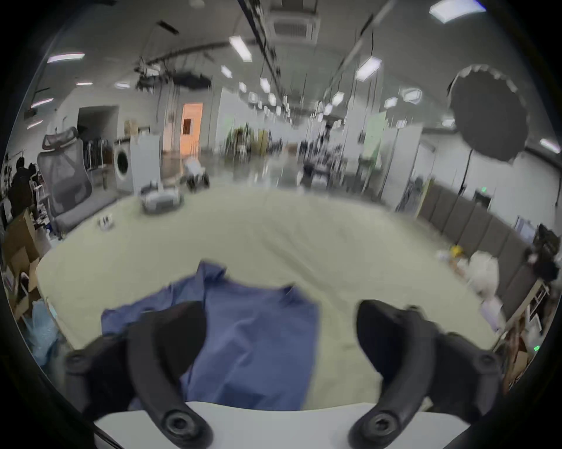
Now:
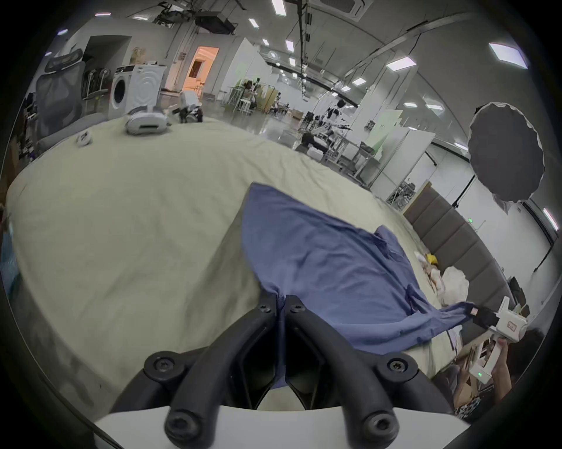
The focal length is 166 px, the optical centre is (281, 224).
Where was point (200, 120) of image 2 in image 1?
[207, 185]
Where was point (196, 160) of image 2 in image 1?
[217, 231]
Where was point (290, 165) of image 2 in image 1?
[300, 210]
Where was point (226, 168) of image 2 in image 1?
[245, 233]
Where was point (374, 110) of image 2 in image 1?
[361, 120]
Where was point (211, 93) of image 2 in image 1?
[208, 148]
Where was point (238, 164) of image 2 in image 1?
[255, 226]
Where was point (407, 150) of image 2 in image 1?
[402, 148]
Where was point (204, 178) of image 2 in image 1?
[230, 249]
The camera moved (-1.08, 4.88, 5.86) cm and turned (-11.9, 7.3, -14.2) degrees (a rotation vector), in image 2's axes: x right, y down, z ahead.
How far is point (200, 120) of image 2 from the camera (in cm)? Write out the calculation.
Match in image 1: (207, 185)
Lens distortion: too large to triangulate
Estimated depth ~ 74.5 cm
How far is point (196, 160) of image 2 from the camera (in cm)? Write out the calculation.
Match in image 1: (217, 231)
Lens distortion: too large to triangulate
Estimated depth ~ 42.0 cm
